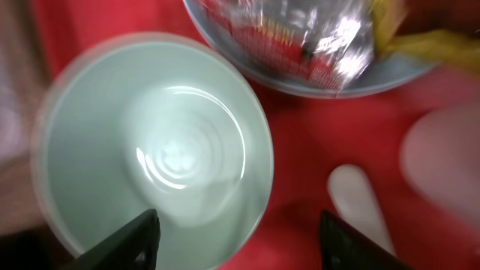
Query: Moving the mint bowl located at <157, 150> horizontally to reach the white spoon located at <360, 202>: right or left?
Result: right
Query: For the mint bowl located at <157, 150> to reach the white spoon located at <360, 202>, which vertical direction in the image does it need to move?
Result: down
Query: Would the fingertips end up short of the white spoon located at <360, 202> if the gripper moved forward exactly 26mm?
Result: yes
